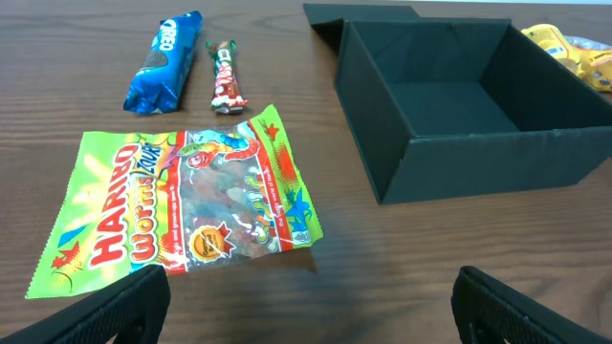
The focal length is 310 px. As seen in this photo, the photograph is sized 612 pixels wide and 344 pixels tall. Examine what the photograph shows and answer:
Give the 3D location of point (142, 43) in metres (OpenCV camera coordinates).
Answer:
(-0.218, -0.170, 0.406)

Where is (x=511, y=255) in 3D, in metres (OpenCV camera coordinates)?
(0.162, 0.067, 0.245)

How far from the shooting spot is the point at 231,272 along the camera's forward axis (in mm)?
218

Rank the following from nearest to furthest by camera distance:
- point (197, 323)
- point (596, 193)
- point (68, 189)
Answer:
point (197, 323)
point (68, 189)
point (596, 193)

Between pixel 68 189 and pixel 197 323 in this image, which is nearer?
pixel 197 323

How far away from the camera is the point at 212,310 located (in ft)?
0.659

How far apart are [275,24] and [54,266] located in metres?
0.411

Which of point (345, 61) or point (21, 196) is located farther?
point (345, 61)

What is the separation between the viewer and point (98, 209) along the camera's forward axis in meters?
0.227

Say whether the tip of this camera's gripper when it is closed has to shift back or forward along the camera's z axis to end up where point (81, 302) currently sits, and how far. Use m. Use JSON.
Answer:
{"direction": "back", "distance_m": 0.028}

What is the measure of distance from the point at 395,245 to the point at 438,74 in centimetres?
24.7

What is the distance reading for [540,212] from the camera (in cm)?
27.7

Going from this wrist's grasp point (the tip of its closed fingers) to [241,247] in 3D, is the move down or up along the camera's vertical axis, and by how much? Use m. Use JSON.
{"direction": "down", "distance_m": 0.020}

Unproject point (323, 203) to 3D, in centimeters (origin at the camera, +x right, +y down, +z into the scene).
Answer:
(1.3, 2.6, 26.4)

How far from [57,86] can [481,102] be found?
486 millimetres

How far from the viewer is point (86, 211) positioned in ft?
0.747

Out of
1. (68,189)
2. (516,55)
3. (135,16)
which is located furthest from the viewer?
(135,16)

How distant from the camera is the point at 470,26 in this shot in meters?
0.344

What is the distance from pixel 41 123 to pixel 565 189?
511mm

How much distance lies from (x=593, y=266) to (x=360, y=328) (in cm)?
20.1

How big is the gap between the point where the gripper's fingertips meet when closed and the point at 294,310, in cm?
12.5

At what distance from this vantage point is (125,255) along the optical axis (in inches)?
8.10

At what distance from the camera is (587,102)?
27.2 centimetres

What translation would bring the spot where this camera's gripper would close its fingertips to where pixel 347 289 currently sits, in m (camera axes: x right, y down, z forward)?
(0.029, 0.048, 0.122)

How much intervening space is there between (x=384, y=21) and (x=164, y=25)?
25.5 cm

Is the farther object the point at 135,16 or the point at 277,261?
the point at 135,16

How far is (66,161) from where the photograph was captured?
0.269 m
